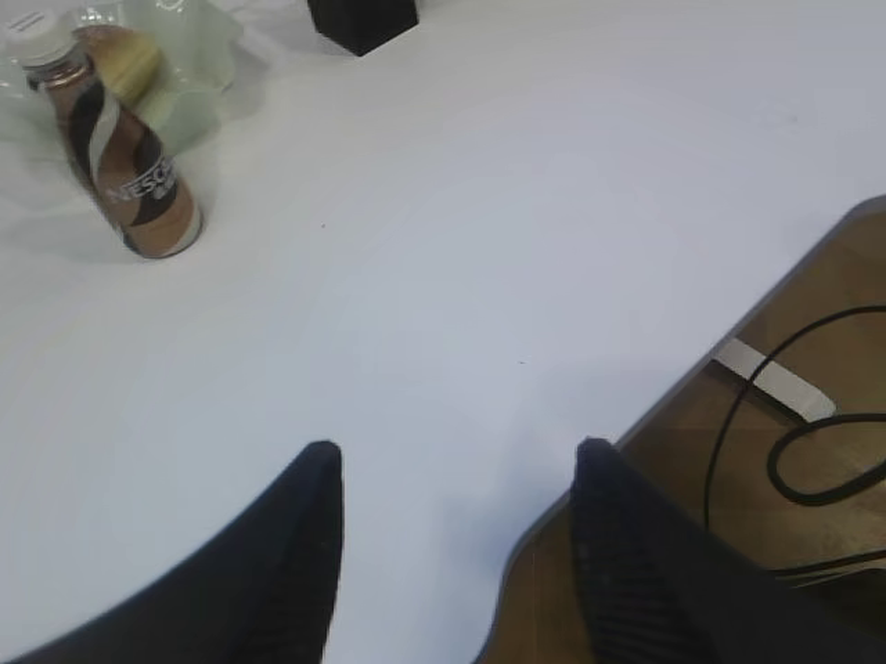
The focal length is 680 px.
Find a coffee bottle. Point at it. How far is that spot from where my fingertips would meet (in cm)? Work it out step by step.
Where the fingertips would meet: at (457, 488), depth ≈ 12.0 cm
Coffee bottle: at (118, 159), depth ≈ 41.8 cm
Forward = object depth - fingertip depth = 41.8 - 12.0 = 29.8 cm
Right of the fingertips ≈ -20.1 cm
Down from the fingertips ≈ -12.3 cm
Total distance = √(forward² + right² + down²) = √(29.8² + (-20.1)² + (-12.3)²) = 38.0 cm
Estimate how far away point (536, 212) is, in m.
0.465
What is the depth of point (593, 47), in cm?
57.4
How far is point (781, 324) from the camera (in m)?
1.135
